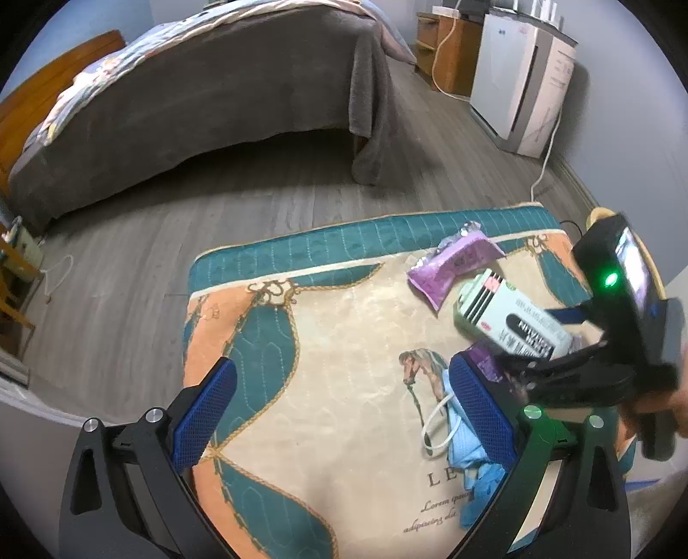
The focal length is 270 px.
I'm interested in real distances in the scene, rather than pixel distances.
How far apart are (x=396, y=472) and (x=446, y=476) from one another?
0.045 meters

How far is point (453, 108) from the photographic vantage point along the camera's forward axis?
1016 millimetres

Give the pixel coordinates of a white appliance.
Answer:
[524, 82]

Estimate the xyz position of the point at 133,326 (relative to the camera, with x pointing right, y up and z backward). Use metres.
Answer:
(-0.516, -0.103, -0.486)

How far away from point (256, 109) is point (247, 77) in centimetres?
9.3

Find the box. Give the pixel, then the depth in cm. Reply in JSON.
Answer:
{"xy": [508, 314], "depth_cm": 21.2}

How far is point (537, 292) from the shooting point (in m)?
0.249

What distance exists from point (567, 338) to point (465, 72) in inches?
60.56

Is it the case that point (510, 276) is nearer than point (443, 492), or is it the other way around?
point (443, 492)

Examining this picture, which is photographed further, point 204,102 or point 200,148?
point 200,148

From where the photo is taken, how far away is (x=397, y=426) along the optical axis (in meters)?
0.197

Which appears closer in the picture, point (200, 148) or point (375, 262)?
point (375, 262)

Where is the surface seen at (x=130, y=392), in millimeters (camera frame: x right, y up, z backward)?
(-476, -241, -407)

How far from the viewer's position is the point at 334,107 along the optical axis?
530 millimetres

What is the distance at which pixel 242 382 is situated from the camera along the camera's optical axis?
215mm

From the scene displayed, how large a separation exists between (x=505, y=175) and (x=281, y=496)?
99.0cm

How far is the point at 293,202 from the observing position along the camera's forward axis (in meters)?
0.656

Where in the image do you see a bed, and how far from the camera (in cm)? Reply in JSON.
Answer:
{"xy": [206, 98], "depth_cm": 48.3}

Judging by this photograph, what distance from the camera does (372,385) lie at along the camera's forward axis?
0.217 meters

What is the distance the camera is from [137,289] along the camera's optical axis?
0.538 metres
